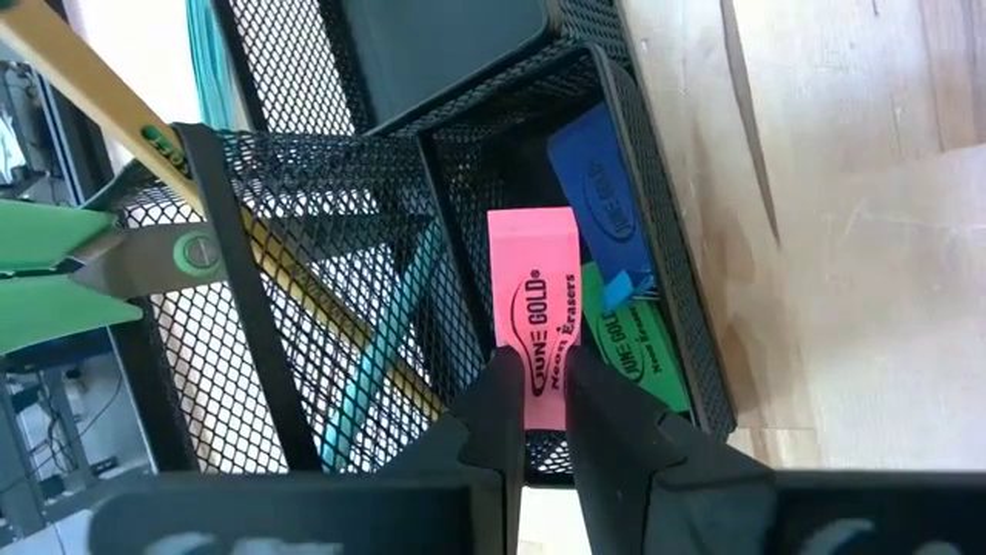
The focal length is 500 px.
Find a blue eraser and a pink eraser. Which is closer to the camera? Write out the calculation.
Blue eraser: at (583, 145), depth ~ 14.2 cm
Pink eraser: at (535, 269), depth ~ 11.1 cm
Compare the depths: 11.1 < 14.2
Closer: pink eraser
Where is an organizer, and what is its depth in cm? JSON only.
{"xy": [344, 62], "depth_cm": 19.5}
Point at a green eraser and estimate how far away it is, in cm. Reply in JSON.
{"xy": [632, 336], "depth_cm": 14.7}
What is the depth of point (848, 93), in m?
0.120
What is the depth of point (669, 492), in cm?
5.5
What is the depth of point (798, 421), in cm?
14.1
